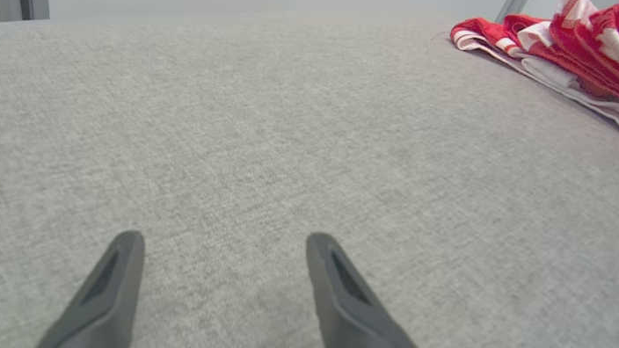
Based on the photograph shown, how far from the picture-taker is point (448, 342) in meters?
0.118

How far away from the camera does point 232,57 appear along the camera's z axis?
0.730 ft

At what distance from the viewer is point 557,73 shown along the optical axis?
1.086 ft

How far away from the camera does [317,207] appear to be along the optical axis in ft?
0.473

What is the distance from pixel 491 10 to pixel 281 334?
3.767 ft

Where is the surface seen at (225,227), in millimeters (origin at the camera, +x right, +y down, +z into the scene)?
(-25, 16, 126)

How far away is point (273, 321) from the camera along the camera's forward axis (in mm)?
105

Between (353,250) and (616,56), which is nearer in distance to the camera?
(353,250)

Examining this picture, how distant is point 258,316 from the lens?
4.13 inches

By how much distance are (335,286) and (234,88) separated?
13.3 centimetres

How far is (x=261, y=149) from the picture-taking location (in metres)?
0.162

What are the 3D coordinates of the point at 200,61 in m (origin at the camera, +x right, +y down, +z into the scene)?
(-0.054, -0.055, 0.210)

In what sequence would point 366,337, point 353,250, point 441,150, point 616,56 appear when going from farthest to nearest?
point 616,56 > point 441,150 > point 353,250 > point 366,337

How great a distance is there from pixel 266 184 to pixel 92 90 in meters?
0.084

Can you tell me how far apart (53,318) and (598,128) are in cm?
30.3

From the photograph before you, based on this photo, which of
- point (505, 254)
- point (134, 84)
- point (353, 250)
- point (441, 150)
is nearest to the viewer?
point (353, 250)

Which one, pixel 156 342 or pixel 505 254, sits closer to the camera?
pixel 156 342

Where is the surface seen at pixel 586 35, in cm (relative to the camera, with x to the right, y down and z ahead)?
(17.5, -8.8, 30.9)

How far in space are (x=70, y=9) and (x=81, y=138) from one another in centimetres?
47.8

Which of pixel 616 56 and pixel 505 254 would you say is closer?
pixel 505 254

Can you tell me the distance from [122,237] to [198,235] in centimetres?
2.8

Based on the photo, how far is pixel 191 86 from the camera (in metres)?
0.188

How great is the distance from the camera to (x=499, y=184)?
0.191m
